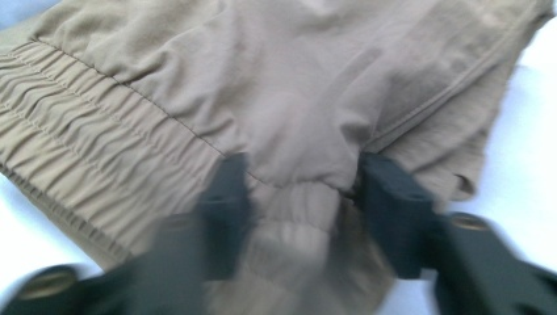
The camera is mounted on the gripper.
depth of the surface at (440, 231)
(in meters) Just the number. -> 0.065
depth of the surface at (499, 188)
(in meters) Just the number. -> 0.140
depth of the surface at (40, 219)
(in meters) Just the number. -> 0.142
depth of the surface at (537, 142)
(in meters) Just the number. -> 0.154
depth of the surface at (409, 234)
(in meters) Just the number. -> 0.070
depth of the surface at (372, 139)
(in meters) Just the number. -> 0.100
